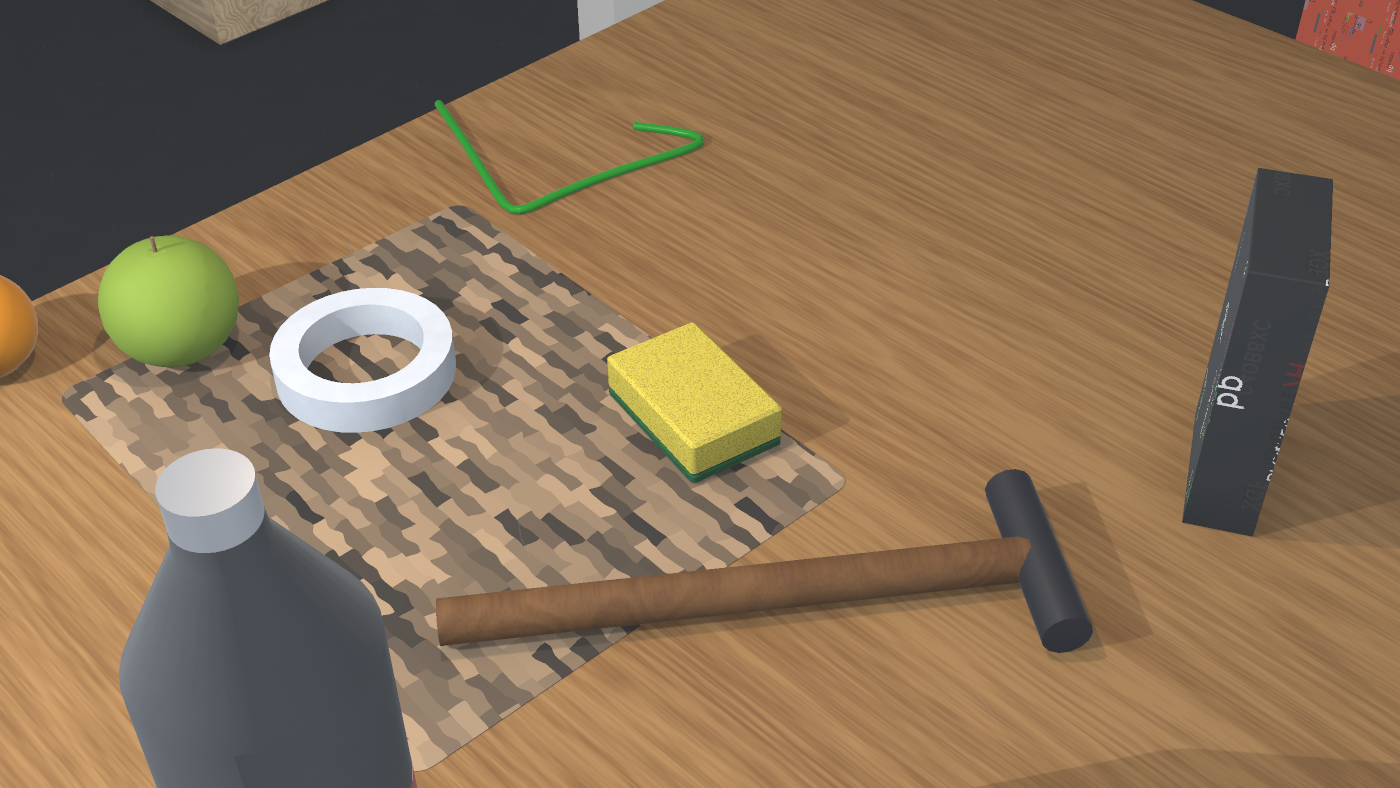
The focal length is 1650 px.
Would you say the surface at x=463, y=281 is behind the surface at x=546, y=602, depth-wise, from the camera's view? (Y/N) Y
Would you say the sponge at x=694, y=402 is behind the surface at x=1294, y=124, depth-wise, from the camera's view? (Y/N) N
How far back from the lens is the hammer at x=803, y=584 (inches)? Number only. 33.8
